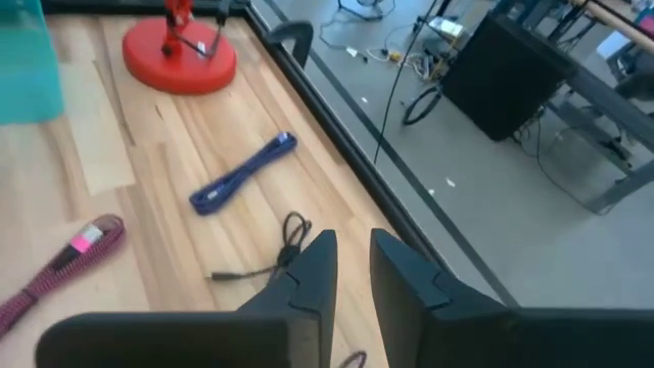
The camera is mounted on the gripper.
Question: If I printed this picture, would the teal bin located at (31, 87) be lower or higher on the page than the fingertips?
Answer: higher

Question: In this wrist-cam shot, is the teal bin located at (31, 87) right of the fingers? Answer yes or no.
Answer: no

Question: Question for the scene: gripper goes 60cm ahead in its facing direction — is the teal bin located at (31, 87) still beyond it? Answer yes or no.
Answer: no

